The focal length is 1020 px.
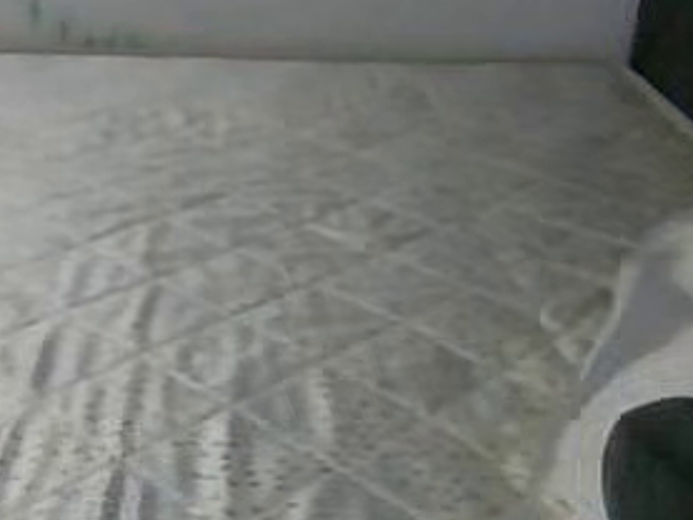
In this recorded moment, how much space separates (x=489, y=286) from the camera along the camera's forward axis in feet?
3.02

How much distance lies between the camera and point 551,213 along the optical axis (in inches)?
42.03

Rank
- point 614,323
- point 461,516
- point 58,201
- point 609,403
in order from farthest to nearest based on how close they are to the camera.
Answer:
point 58,201 → point 614,323 → point 461,516 → point 609,403

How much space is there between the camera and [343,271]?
3.034ft

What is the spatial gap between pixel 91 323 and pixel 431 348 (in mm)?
273

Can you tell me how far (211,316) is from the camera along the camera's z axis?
83.3 centimetres

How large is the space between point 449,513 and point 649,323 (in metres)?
0.17

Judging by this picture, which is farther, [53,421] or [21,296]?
[21,296]

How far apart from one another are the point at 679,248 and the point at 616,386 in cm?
21.4

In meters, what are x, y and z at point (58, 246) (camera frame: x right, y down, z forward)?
(-0.264, -0.012, 0.924)

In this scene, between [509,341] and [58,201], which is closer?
[509,341]

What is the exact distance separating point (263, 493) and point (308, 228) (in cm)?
39.8

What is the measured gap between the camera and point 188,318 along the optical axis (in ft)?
2.71

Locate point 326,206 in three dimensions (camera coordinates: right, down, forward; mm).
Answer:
(-22, -52, 1046)

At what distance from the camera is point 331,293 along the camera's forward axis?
2.903ft

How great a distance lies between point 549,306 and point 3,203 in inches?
20.92

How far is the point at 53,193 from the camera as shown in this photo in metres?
1.03

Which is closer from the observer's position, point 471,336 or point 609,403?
point 609,403

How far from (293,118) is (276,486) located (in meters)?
0.69

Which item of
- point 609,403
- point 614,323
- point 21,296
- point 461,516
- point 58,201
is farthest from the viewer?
point 58,201

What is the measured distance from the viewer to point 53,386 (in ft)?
2.38

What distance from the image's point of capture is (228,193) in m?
1.05

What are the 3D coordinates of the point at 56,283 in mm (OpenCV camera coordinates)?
(-249, 20, 861)
